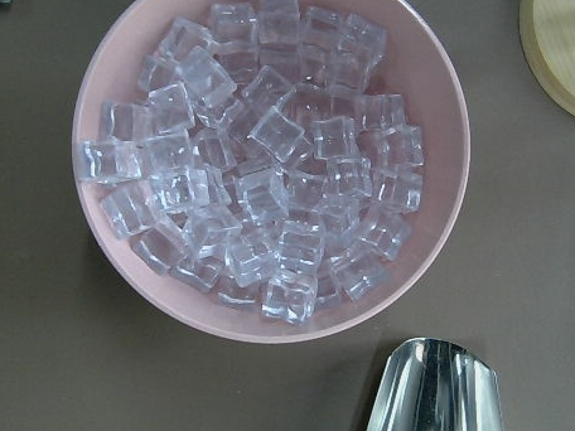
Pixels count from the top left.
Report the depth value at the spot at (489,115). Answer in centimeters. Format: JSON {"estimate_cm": 39.4}
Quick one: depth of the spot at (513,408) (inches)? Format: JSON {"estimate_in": 15.0}
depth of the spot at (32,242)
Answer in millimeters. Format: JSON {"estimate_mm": 391}
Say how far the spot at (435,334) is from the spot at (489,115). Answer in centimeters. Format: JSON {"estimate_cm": 15.4}
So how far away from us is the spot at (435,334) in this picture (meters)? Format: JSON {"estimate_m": 0.385}
